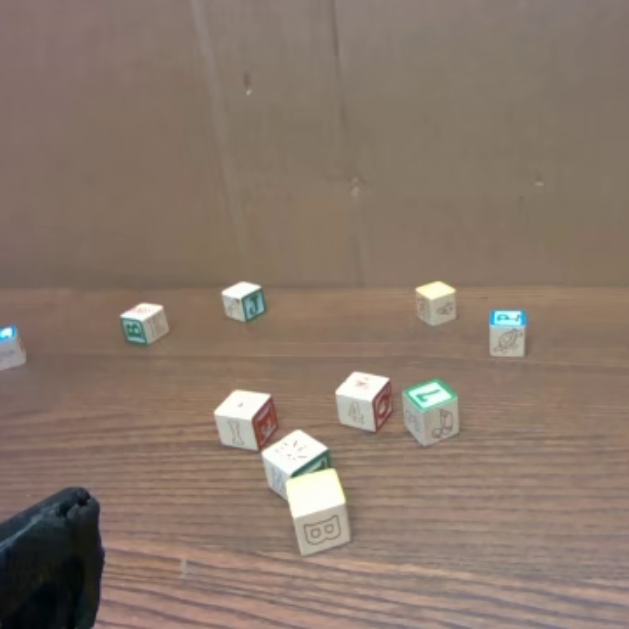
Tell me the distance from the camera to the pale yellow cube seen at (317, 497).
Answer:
31.3 centimeters
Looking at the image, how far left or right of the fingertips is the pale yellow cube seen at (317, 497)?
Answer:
left by 4.6 centimeters
